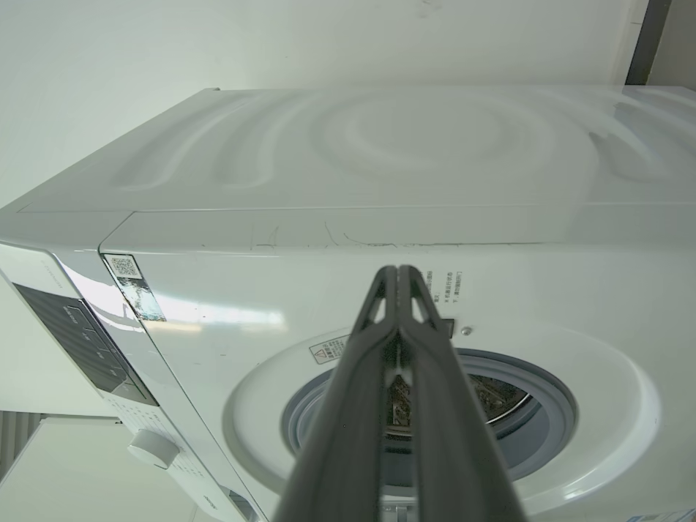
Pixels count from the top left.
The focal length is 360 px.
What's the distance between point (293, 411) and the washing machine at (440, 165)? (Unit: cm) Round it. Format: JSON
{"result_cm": 30}
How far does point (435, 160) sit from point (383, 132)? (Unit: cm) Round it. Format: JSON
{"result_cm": 10}
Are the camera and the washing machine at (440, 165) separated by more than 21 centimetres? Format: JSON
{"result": true}
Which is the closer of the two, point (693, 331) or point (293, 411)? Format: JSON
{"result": "point (693, 331)"}
